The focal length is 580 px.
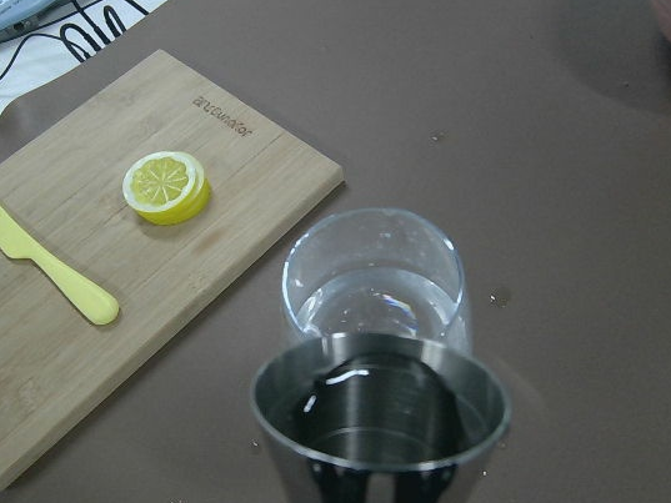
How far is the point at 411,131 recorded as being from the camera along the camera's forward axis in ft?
1.617

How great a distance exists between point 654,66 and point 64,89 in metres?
0.535

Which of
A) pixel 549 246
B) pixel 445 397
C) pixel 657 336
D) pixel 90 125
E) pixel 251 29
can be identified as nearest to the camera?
pixel 445 397

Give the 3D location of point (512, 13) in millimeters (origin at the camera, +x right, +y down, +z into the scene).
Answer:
(166, -224, 558)

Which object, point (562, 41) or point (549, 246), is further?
point (562, 41)

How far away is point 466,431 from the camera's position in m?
0.165

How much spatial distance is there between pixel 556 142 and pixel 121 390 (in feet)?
1.245

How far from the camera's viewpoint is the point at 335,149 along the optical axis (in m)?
0.491

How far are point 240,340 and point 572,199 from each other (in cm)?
26.7

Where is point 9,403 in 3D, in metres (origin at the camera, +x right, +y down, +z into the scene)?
(-0.218, 0.102, 0.379)

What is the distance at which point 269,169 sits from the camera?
465 millimetres

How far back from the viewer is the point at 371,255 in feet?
0.726

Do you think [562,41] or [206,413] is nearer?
[206,413]

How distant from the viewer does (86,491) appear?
0.361 meters

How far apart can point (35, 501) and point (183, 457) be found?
0.098m

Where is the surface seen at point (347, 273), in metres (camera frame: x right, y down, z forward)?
(0.005, 0.009, 0.221)

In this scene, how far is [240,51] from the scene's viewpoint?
567 mm

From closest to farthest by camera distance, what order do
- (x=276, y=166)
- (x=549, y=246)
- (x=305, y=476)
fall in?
(x=305, y=476), (x=549, y=246), (x=276, y=166)

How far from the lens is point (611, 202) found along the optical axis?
0.437m

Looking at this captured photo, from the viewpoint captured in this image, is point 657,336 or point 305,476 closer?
point 305,476

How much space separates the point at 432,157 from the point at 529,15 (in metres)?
0.193

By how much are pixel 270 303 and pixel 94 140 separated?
22.6cm

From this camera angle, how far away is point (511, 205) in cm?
44.4
